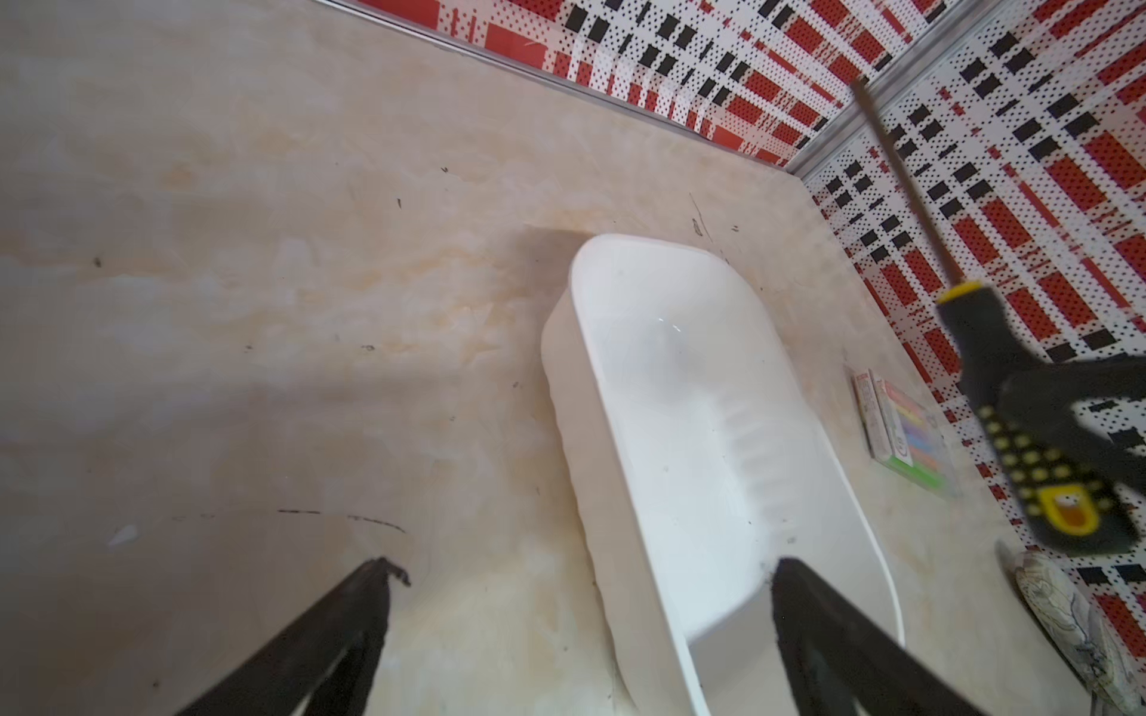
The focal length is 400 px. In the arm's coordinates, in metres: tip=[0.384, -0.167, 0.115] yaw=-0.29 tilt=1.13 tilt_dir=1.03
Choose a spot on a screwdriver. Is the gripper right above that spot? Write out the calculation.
Screwdriver: pixel (1000, 366)
Where the gripper would land: (460, 615)
Gap right in the picture ≈ 0.147 m
Gap up in the picture ≈ 0.067 m
Picture right, in the arm's axes = (cos(yaw), sin(yaw)) = (cos(-0.29), sin(-0.29)) = (0.958, -0.286)
Picture up, in the arm's axes = (-sin(yaw), cos(yaw)) = (0.286, 0.958)
Move = gap right * picture right + gap up * picture up = 0.147 * (0.958, -0.286) + 0.067 * (0.286, 0.958) = (0.160, 0.022) m
Target = tip + move = (0.384, -0.167) + (0.160, 0.022) = (0.544, -0.145) m
Distance to move = sqrt(0.160^2 + 0.022^2) = 0.162 m
Lined up (within 0.02 m)? 0.162 >= 0.02, so no
